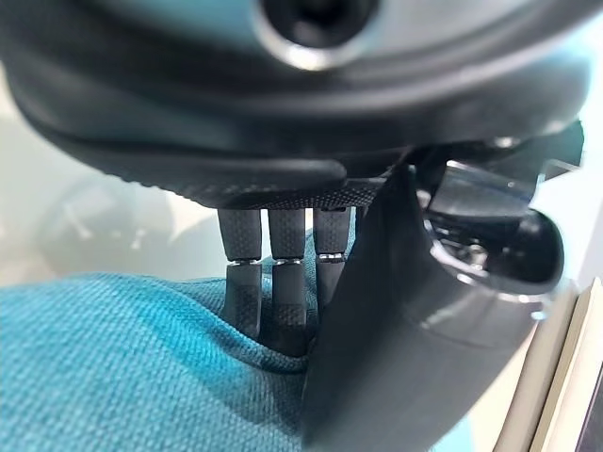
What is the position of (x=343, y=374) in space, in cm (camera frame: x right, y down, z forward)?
(0.7, 3.5, 7.3)

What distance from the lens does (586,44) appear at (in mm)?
40

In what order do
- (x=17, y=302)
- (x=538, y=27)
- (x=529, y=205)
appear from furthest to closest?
(x=17, y=302), (x=529, y=205), (x=538, y=27)

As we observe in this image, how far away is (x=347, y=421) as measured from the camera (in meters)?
0.075

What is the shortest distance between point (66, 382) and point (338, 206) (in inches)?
3.72

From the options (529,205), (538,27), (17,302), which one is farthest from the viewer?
(17,302)

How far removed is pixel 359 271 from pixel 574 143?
0.165 feet

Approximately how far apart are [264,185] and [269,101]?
0.025 m

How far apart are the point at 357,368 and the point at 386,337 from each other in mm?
14

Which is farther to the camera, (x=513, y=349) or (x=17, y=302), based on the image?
(x=17, y=302)

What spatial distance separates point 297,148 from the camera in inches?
2.07

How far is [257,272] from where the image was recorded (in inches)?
4.79

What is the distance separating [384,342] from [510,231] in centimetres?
3.7

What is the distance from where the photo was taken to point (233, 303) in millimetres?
114

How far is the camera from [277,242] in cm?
12.4

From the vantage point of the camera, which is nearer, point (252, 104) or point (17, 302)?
point (252, 104)

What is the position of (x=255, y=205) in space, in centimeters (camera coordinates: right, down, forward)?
(-1.9, -1.0, 9.0)

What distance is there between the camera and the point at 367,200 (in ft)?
0.297

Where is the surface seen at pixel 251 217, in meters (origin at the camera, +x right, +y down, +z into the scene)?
(-0.026, -0.008, 0.114)

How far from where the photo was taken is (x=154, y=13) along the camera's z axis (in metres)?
0.038

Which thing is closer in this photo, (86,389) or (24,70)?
(24,70)

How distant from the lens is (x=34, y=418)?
0.071 meters

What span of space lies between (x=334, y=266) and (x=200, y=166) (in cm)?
8.2
